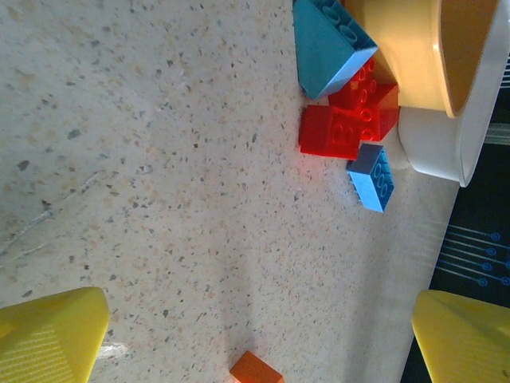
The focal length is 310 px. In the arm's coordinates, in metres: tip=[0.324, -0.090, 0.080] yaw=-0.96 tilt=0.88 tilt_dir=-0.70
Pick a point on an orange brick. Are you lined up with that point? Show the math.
Orange brick: pixel (250, 370)
Going straight down, the gripper lands at: (139, 240)
Offset right in the picture ≈ 0.061 m
Offset up in the picture ≈ -0.111 m
Picture right, in the arm's axes = (cos(yaw), sin(yaw)) = (cos(-0.96), sin(-0.96)) = (0.574, -0.819)
Picture up, in the arm's axes = (-sin(yaw), cos(yaw)) = (0.819, 0.574)
Move = offset right × picture right + offset up × picture up = 0.061 × (0.574, -0.819) + (-0.111) × (0.819, 0.574) = (-0.056, -0.114) m
Target = tip + move = (0.324, -0.090) + (-0.056, -0.114) = (0.268, -0.204) m
Length of the move = √((-0.056)² + (-0.114)²) = 0.127 m
Lined up (within 0.02 m)? 0.127 ≥ 0.02, so no
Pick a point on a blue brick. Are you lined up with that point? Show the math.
Blue brick: pixel (333, 47)
Going straight down, the gripper lands at: (139, 240)
Offset right in the picture ≈ 0.111 m
Offset up in the picture ≈ 0.089 m
Picture right, in the arm's axes = (cos(yaw), sin(yaw)) = (cos(-0.96), sin(-0.96)) = (0.574, -0.819)
Picture up, in the arm's axes = (-sin(yaw), cos(yaw)) = (0.819, 0.574)
Move = offset right × picture right + offset up × picture up = 0.111 × (0.574, -0.819) + 0.089 × (0.819, 0.574) = (0.137, -0.040) m
Target = tip + move = (0.324, -0.090) + (0.137, -0.040) = (0.461, -0.130) m
Length of the move = √(0.137² + (-0.040)²) = 0.143 m
Lined up (within 0.02 m)? 0.143 ≥ 0.02, so no
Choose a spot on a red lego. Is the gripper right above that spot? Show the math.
Red lego: pixel (330, 133)
Going straight down, the gripper lands at: (139, 240)
Offset right in the picture ≈ 0.119 m
Offset up in the picture ≈ 0.040 m
Picture right, in the arm's axes = (cos(yaw), sin(yaw)) = (cos(-0.96), sin(-0.96)) = (0.574, -0.819)
Picture up, in the arm's axes = (-sin(yaw), cos(yaw)) = (0.819, 0.574)
Move = offset right × picture right + offset up × picture up = 0.119 × (0.574, -0.819) + 0.040 × (0.819, 0.574) = (0.101, -0.075) m
Target = tip + move = (0.324, -0.090) + (0.101, -0.075) = (0.425, -0.165) m
Length of the move = √(0.101² + (-0.075)²) = 0.126 m
Lined up (within 0.02 m)? 0.126 ≥ 0.02, so no
